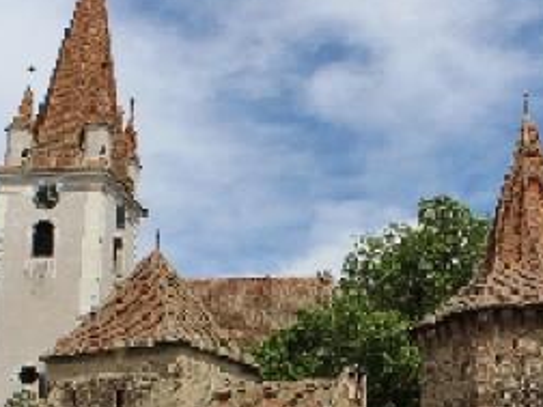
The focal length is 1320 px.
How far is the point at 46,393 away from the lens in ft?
138

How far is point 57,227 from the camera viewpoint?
189ft

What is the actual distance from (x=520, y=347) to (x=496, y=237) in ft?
15.3

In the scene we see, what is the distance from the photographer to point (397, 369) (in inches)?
1820

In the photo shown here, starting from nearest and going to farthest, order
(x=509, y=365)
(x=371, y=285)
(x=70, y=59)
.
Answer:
(x=509, y=365), (x=371, y=285), (x=70, y=59)

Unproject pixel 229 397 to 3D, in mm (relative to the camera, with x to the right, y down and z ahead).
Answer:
(-1238, 5703, 38725)

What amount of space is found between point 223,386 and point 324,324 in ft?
26.0

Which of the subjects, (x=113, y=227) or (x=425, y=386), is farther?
(x=113, y=227)

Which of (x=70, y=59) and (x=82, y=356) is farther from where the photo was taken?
(x=70, y=59)

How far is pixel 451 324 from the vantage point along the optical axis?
126 ft

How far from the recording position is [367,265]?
2062 inches

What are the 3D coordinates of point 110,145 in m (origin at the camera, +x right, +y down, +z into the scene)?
(-7.13, -2.57, 59.41)

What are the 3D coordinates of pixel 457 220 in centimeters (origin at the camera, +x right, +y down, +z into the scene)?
(733, 68, 5180)

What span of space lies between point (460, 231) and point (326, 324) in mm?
7606

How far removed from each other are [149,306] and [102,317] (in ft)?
6.07

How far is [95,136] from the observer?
194 feet

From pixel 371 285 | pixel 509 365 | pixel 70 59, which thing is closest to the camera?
pixel 509 365

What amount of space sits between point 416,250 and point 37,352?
640 inches

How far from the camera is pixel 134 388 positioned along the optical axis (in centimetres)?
3972

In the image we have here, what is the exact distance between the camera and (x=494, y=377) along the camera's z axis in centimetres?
3694

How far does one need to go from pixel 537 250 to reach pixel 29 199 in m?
26.8

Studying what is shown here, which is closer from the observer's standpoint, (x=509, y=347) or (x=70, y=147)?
(x=509, y=347)

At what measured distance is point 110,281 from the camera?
190ft
